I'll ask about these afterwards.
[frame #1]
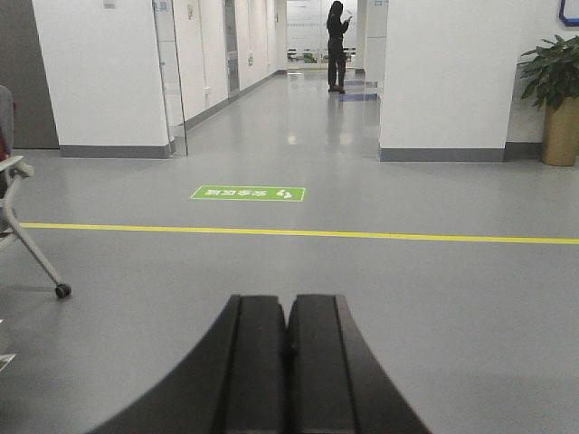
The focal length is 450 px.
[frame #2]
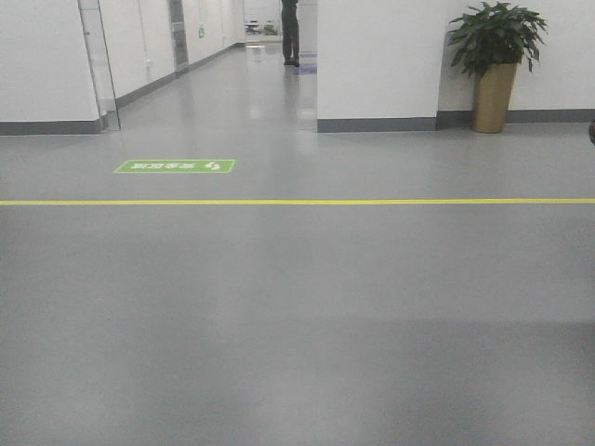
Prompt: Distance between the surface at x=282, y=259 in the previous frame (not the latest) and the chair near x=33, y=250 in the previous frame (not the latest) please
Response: 3.3 ft.

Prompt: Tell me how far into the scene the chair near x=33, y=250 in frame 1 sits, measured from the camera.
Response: 5.4 ft.

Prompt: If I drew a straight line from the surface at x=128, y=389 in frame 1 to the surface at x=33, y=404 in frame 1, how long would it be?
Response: 0.9 ft.

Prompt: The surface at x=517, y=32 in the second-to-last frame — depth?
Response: 10.2 ft.

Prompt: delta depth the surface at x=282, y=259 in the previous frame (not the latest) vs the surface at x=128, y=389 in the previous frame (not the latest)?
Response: 2.4 ft.

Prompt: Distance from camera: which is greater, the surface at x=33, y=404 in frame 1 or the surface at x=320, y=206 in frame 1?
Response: The surface at x=320, y=206 in frame 1.

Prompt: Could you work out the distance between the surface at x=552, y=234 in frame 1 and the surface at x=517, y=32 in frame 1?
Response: 5.3 ft.

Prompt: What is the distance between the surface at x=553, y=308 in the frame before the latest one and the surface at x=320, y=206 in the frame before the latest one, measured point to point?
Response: 4.2 ft.

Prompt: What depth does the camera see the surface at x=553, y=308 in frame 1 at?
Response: 5.4 ft.

